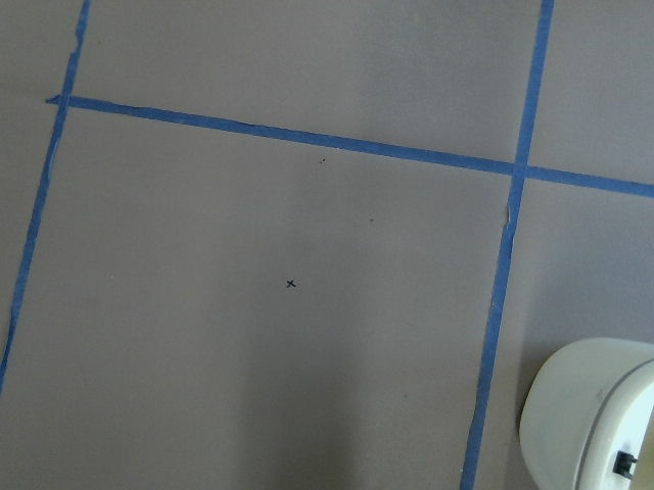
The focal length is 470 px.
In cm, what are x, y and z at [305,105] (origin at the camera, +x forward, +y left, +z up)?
(40.2, 2.0, 11.7)

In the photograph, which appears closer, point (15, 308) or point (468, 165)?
point (468, 165)

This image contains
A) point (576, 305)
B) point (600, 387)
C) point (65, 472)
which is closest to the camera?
point (600, 387)

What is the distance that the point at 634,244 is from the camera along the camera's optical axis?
0.368m

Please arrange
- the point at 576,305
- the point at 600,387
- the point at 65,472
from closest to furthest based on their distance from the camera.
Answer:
1. the point at 600,387
2. the point at 576,305
3. the point at 65,472

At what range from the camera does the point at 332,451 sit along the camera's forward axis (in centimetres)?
37.7

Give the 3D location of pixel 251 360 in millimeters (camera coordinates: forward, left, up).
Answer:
(389, 63, -97)

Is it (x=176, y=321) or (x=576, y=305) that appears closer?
(x=576, y=305)

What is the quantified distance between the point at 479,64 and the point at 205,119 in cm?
23.5

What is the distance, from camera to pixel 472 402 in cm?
37.0

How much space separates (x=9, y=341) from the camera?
1.348ft

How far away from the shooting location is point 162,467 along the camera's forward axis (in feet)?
1.277

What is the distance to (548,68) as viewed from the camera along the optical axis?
38.4 centimetres

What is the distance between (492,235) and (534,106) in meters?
0.111

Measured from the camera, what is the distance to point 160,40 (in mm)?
419

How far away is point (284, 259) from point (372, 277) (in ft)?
0.243

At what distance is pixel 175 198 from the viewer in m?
0.406

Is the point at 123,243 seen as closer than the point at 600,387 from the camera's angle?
No

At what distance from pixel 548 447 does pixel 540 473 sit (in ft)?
0.116

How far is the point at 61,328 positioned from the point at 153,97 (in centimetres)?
21.6

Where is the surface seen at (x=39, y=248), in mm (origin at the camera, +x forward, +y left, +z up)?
(415, 254, -5)

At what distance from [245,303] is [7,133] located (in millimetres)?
270

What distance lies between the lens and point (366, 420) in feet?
1.235
